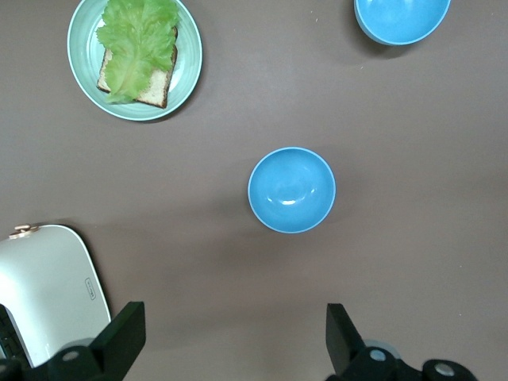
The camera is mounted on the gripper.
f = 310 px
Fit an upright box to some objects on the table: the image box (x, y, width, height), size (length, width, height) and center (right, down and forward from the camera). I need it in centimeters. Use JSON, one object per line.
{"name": "blue bowl", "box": [248, 147, 88, 86], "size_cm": [13.1, 13.0, 4.6], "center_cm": [5.8, -0.3, 49.6]}

